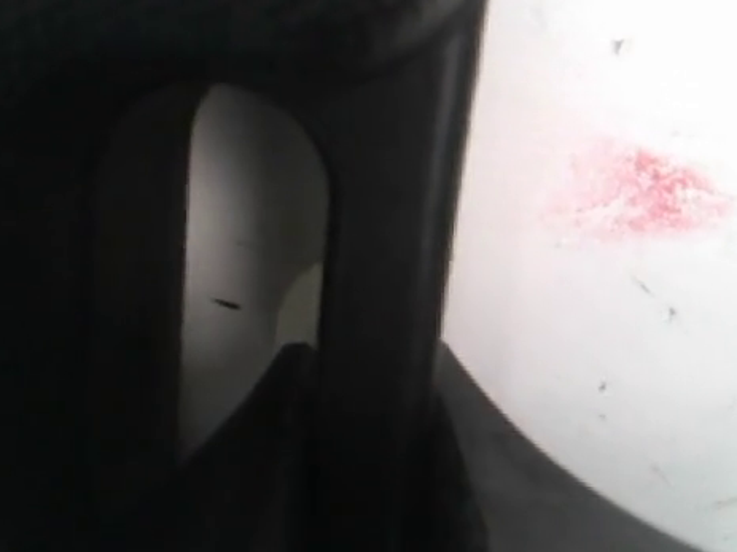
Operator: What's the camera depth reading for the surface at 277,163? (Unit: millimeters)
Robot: 124 mm or so.
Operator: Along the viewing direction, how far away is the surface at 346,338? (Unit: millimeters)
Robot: About 81 mm.
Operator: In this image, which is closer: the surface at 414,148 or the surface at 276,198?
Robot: The surface at 414,148 is closest.
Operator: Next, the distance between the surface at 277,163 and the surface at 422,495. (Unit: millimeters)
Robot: It comes to 65 mm.
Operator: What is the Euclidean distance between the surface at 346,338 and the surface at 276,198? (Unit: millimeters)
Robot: Estimated: 50 mm.
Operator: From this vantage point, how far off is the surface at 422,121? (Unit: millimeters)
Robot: 73 mm from the camera.
